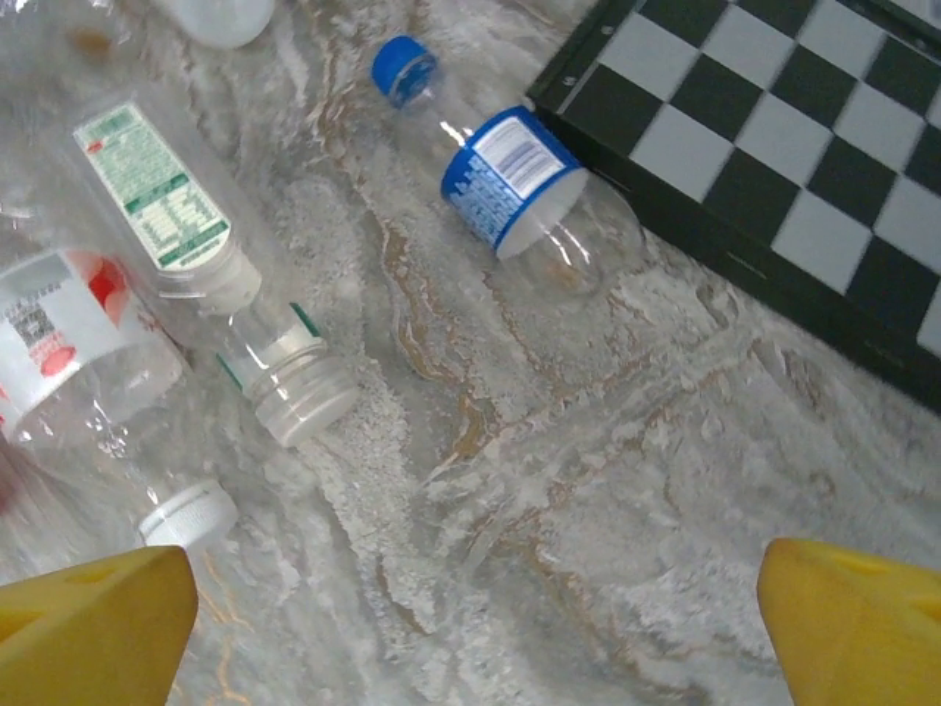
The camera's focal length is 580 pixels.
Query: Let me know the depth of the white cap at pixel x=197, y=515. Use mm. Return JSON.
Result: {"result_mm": 209}
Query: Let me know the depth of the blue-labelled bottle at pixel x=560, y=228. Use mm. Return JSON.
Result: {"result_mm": 254}
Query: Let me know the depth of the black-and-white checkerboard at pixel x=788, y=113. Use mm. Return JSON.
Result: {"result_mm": 291}
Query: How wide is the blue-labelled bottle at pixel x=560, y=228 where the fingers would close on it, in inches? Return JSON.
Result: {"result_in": 2.1}
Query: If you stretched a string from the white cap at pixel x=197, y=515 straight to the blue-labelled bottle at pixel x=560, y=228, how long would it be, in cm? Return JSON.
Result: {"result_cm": 18.6}
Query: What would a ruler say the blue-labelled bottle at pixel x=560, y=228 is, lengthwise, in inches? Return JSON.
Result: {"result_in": 6.3}
